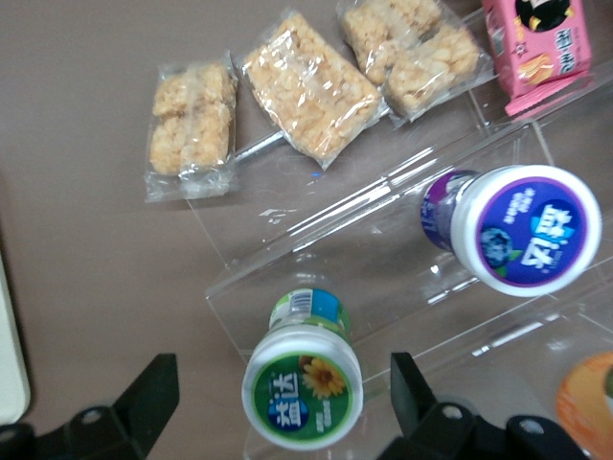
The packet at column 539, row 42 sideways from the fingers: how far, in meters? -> 0.16 meters right
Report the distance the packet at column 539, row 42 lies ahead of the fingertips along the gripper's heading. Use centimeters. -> approximately 10 centimeters
